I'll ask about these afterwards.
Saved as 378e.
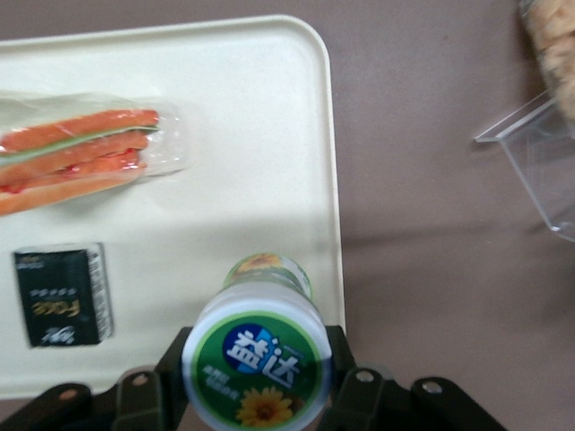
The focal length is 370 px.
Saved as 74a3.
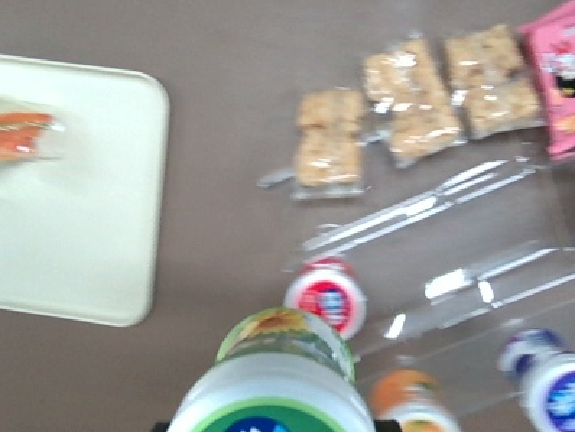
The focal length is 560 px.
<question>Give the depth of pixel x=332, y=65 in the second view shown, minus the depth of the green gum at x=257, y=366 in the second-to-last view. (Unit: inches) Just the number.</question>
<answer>17.2</answer>
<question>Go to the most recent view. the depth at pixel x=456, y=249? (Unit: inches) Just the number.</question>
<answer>22.0</answer>
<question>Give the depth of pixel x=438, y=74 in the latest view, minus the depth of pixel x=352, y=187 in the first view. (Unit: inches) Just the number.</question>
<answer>10.8</answer>
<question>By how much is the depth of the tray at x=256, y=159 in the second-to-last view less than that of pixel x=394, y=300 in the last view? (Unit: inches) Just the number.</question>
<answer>11.9</answer>
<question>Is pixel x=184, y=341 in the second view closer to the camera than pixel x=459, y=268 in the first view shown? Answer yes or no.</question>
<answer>No</answer>
